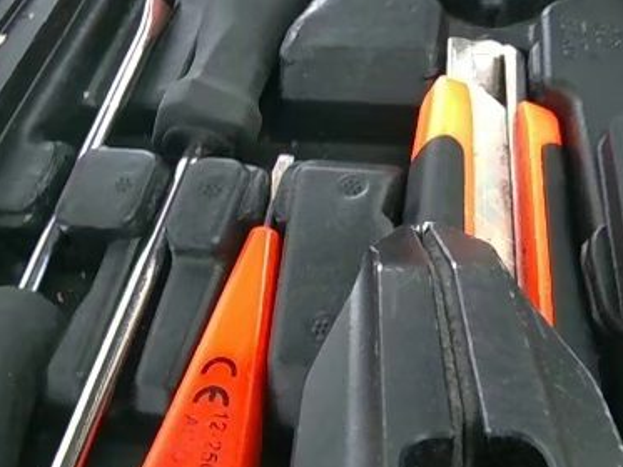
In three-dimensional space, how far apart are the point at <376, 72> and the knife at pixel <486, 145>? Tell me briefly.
I'd say 31 mm.
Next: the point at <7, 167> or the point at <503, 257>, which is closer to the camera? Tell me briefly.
Pretty sure it's the point at <503, 257>.
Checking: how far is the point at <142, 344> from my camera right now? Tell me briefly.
Somewhere near 119 mm.
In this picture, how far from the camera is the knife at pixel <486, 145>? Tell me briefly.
Close to 130 mm.
